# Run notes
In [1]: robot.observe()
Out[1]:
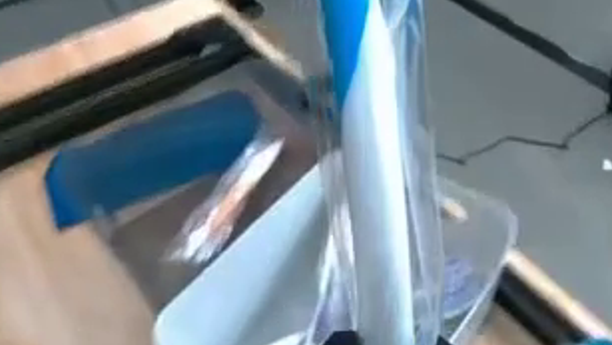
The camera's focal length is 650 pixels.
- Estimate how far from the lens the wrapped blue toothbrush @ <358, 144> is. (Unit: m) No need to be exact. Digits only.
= 0.1
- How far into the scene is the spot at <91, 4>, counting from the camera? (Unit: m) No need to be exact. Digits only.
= 2.7
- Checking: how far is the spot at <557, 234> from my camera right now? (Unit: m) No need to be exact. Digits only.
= 1.5
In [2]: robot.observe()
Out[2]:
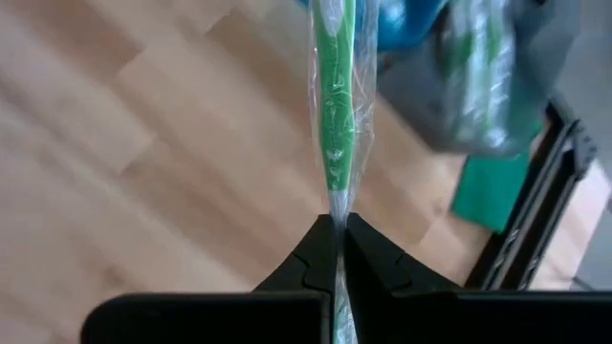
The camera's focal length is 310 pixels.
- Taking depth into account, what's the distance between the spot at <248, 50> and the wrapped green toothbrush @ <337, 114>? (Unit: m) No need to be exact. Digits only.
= 0.2
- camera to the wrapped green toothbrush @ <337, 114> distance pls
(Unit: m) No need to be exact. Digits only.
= 0.1
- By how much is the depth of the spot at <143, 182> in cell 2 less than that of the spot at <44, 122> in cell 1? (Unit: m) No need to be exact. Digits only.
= 0.4
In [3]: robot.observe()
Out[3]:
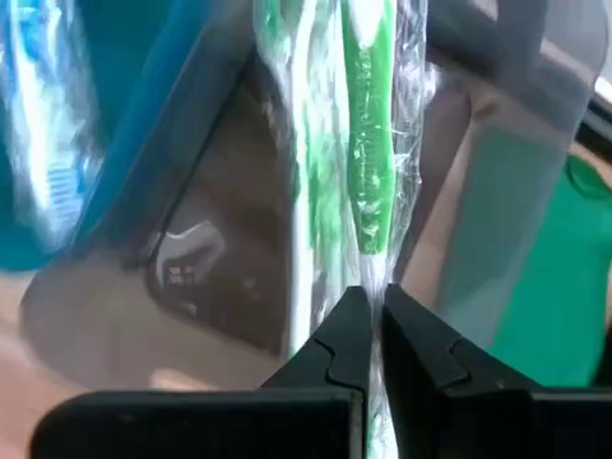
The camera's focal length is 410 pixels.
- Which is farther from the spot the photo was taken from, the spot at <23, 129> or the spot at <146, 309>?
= spot at <146, 309>
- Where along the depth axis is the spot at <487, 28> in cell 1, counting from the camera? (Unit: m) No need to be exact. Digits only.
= 2.2
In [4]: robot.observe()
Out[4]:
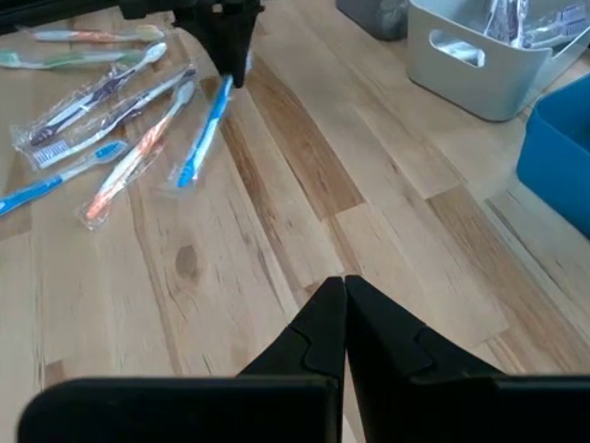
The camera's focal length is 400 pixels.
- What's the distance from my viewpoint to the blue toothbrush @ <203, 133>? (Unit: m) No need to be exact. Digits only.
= 0.4
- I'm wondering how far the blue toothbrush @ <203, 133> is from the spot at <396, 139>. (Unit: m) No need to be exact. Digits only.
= 0.2
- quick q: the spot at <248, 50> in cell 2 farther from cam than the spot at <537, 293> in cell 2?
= Yes
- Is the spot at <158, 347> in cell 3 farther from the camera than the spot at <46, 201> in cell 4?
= No
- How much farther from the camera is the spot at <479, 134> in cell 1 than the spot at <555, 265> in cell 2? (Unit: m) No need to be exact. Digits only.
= 1.4
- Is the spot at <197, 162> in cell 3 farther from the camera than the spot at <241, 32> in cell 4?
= No
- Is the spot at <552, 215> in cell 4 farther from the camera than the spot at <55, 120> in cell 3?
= Yes
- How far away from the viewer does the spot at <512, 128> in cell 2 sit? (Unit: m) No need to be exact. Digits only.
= 0.3
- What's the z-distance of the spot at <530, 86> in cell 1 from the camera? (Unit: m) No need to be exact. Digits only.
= 2.0
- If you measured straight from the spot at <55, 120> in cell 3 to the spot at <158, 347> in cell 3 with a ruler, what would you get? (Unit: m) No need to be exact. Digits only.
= 0.1
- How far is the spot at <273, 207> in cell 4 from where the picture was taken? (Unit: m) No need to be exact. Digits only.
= 0.3
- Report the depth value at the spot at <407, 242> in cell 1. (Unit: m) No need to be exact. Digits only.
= 0.1
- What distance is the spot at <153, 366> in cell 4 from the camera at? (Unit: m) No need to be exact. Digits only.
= 0.3
